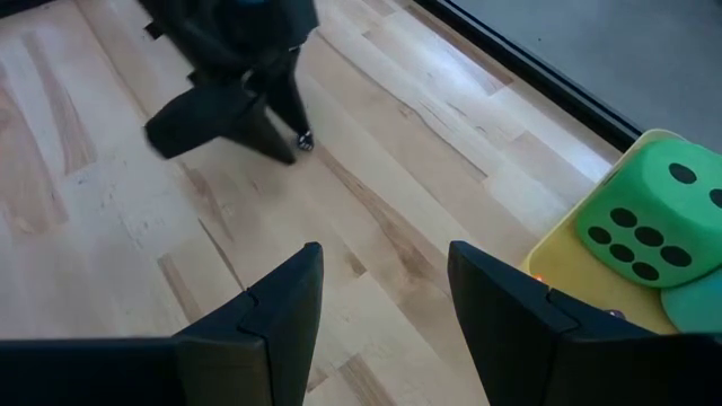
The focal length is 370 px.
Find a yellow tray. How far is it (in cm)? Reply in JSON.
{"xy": [560, 263], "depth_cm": 29.8}
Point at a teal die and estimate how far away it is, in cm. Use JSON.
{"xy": [650, 218], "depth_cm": 24.2}
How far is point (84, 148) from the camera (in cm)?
34.9
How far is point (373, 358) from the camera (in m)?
0.262
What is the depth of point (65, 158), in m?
0.344
